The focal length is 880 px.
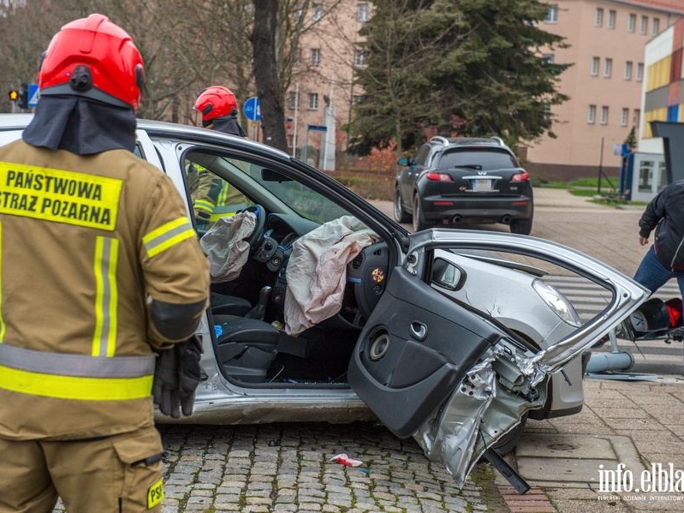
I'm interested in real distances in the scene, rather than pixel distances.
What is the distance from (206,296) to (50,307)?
0.40 m

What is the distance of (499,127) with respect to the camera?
31.8 m

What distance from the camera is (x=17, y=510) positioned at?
7.56 ft

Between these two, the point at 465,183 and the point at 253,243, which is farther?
the point at 465,183

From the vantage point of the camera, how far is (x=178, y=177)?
4.32 metres

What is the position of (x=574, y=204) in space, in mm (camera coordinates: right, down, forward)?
(8106, -1818, 30723)

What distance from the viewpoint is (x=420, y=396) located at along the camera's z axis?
13.1ft

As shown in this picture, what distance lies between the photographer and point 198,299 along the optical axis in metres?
2.31

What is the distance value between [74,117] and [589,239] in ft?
55.7

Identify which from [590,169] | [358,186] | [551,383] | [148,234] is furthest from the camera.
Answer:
[590,169]

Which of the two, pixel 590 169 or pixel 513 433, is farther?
pixel 590 169

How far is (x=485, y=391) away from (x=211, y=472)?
1417mm

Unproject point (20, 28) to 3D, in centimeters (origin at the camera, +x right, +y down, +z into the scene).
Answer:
(-1575, -1115, 4340)

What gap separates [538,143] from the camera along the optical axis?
3641 cm

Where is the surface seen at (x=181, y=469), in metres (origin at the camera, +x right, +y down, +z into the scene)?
(-0.79, 1.05, 4.36)

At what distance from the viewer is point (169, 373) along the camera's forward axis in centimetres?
253

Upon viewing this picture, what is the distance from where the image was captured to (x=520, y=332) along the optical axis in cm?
463

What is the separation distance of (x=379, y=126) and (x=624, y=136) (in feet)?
143

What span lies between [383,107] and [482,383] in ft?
87.5

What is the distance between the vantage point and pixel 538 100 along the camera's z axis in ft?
111

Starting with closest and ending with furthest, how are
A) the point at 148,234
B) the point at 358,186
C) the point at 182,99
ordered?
the point at 148,234, the point at 358,186, the point at 182,99

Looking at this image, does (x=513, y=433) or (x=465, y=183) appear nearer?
(x=513, y=433)

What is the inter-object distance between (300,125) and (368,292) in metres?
61.6
